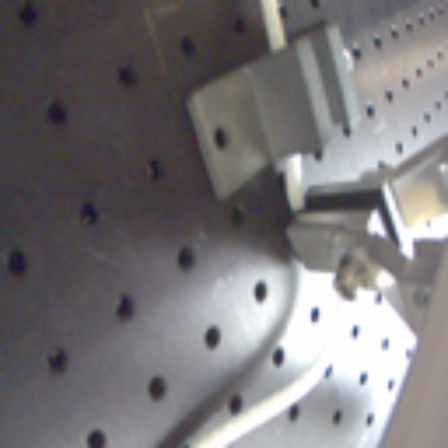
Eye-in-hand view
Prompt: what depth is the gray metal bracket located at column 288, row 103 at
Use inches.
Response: Roughly 4.8 inches from the viewpoint.

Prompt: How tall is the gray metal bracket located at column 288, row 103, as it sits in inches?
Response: I'd say 1.1 inches.

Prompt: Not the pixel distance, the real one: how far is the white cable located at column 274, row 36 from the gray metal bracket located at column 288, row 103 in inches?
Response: Just about 1.1 inches.

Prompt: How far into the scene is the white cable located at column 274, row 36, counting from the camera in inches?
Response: That's 5.4 inches.

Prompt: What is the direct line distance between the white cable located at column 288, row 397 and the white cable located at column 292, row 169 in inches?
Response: My estimate is 2.7 inches.

